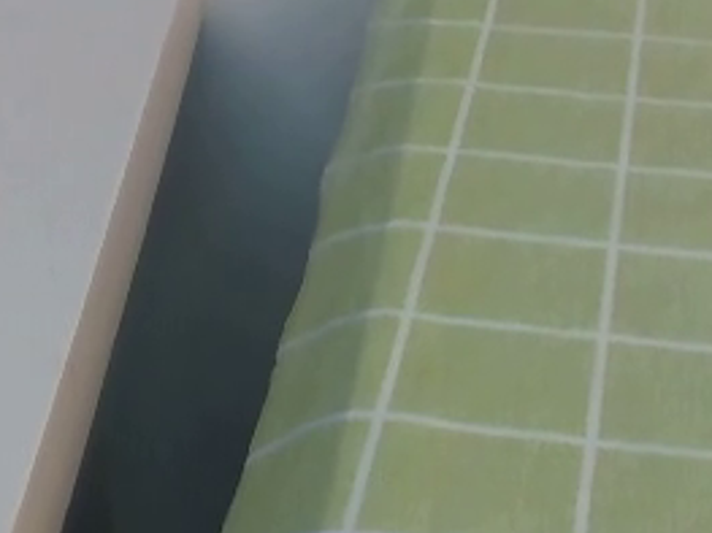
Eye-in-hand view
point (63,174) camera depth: 460 mm
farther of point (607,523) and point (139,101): Point (139,101)
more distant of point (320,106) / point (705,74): Point (320,106)
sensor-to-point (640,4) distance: 535 mm
